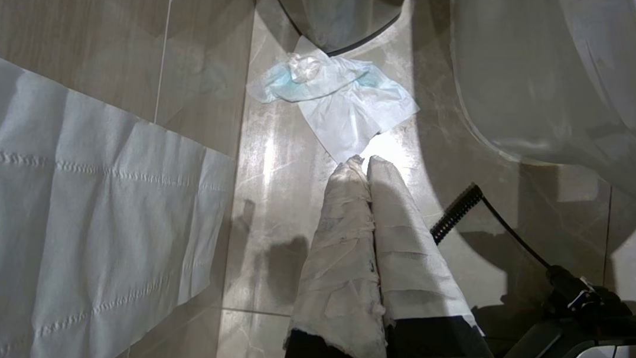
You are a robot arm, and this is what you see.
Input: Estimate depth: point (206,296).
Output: approximately 56.0 cm
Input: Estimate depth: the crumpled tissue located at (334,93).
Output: approximately 63.8 cm
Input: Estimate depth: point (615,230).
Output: approximately 61.3 cm
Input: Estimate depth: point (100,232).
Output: approximately 15.0 cm
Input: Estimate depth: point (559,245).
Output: approximately 61.4 cm
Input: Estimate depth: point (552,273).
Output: approximately 49.7 cm
